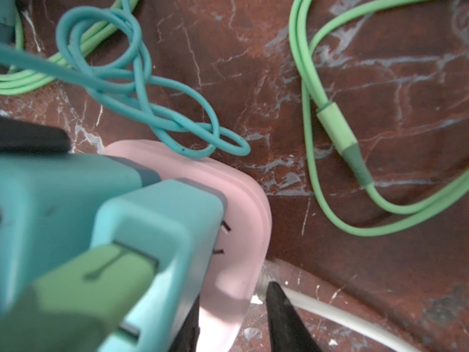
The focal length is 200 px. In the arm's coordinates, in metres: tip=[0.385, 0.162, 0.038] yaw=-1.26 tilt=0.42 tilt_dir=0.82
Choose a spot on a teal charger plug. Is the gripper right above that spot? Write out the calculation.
Teal charger plug: pixel (33, 199)
Spot straight below the gripper: (228, 290)
Error right in the picture ≈ -0.030 m
Error up in the picture ≈ 0.051 m
Picture right, in the arm's axes = (cos(yaw), sin(yaw)) = (cos(-1.26), sin(-1.26)) = (0.306, -0.952)
Picture up, in the arm's axes = (-sin(yaw), cos(yaw)) = (0.952, 0.306)
Move = error right × picture right + error up × picture up = -0.030 × (0.306, -0.952) + 0.051 × (0.952, 0.306) = (0.039, 0.044) m
New position = tip + move = (0.385, 0.162) + (0.039, 0.044) = (0.424, 0.206) m
Length of the move = √(0.039² + 0.044²) = 0.059 m
Lined up (within 0.02 m)? 0.059 ≥ 0.02, so no
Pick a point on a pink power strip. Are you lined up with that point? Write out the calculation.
Pink power strip: pixel (235, 268)
Spot straight below the gripper: (228, 290)
Error right in the picture ≈ 0.004 m
Error up in the picture ≈ 0.012 m
Picture right, in the arm's axes = (cos(yaw), sin(yaw)) = (cos(-1.26), sin(-1.26)) = (0.306, -0.952)
Picture up, in the arm's axes = (-sin(yaw), cos(yaw)) = (0.952, 0.306)
Move = error right × picture right + error up × picture up = 0.004 × (0.306, -0.952) + 0.012 × (0.952, 0.306) = (0.013, 0.000) m
New position = tip + move = (0.385, 0.162) + (0.013, 0.000) = (0.398, 0.162) m
Length of the move = √(0.013² + 0.000²) = 0.013 m
Lined up (within 0.02 m)? 0.013 < 0.02, so yes
